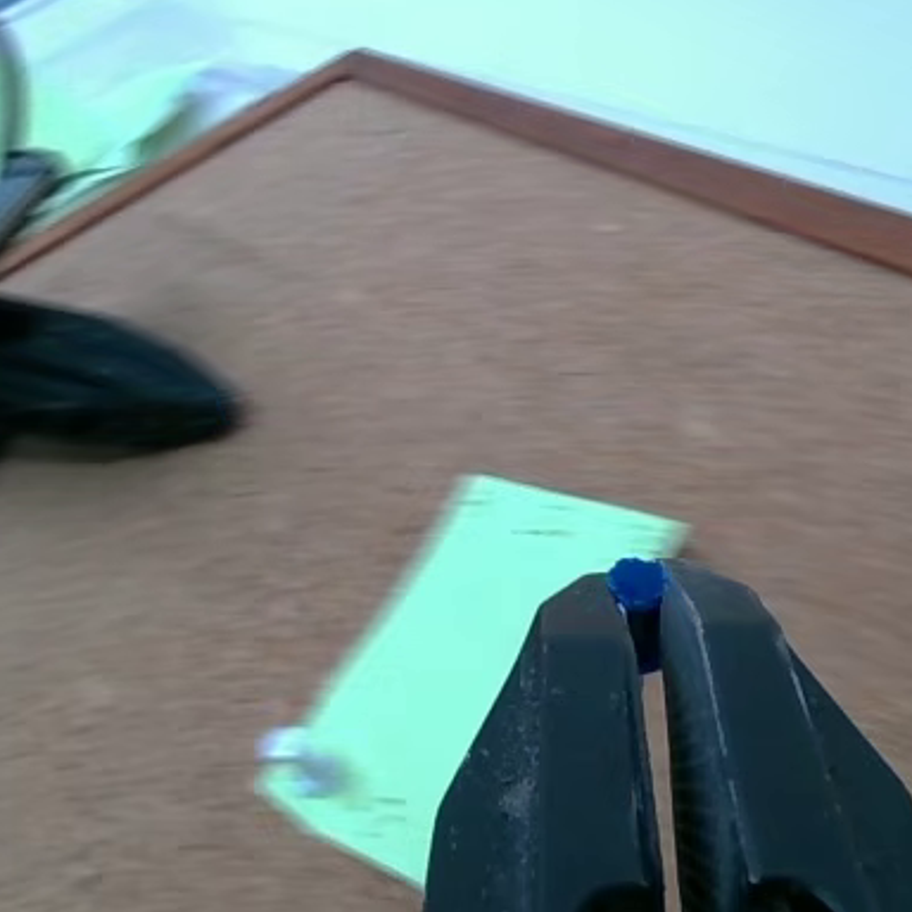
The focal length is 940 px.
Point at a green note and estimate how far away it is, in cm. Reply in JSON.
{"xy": [402, 708], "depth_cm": 16.8}
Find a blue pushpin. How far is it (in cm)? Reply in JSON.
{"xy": [635, 583], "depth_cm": 9.7}
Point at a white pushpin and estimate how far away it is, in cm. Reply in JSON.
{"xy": [286, 749], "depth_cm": 16.7}
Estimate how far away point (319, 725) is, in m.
0.170
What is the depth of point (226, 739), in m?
0.173
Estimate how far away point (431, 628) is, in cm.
17.9
